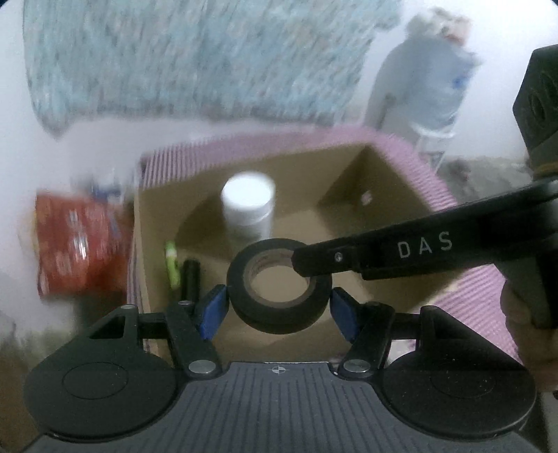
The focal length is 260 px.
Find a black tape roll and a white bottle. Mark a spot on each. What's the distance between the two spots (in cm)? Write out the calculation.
Black tape roll: at (295, 315), depth ≈ 13.2 cm
White bottle: at (248, 194), depth ≈ 25.8 cm
Gap in the image plane ≈ 9.0 cm
Depth gap = 25.8 − 13.2 = 12.6 cm
Total distance = √(gap in the image plane² + depth gap²) = √(9.0² + 12.6²) = 15.5 cm
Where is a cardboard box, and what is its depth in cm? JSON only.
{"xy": [322, 186], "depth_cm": 35.4}
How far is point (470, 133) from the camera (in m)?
1.23
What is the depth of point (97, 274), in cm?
57.7
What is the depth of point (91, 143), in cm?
77.4
